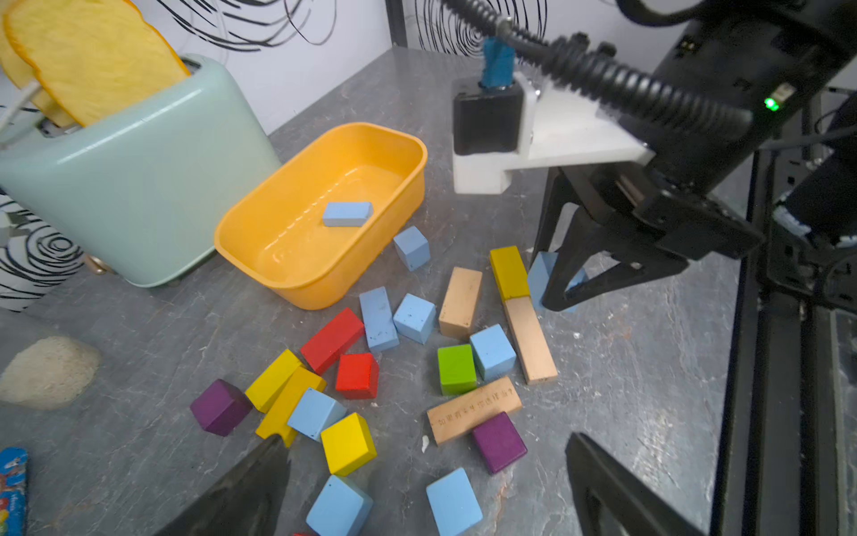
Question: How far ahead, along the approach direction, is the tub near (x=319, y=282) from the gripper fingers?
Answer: ~7.3 inches

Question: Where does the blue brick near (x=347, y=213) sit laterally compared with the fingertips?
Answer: 4.0 inches left

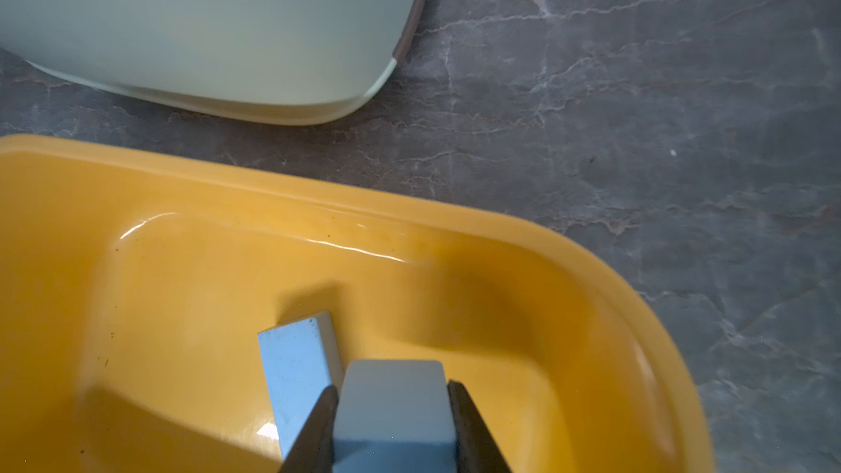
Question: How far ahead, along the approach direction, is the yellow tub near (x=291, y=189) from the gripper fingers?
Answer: ~0.6 inches

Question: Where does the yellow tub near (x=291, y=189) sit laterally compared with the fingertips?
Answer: 1.1 inches left

